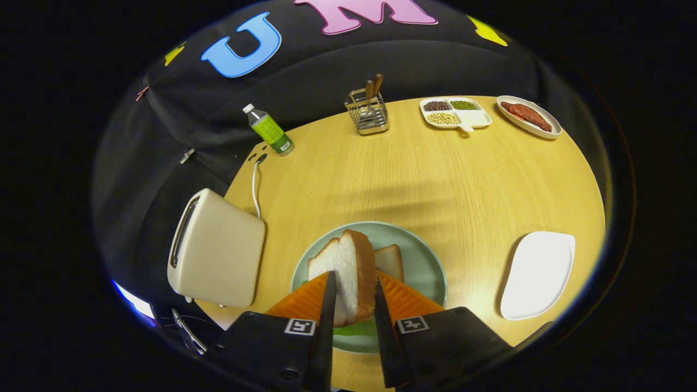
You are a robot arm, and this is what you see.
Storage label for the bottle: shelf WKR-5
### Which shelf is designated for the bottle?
Shelf WKR-5

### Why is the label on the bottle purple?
The label is green, not purple.

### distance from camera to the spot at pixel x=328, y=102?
54.5 cm.

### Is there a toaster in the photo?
Yes, a toaster stands at the left side of the table.

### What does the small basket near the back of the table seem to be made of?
It seems to be made of metal wire.

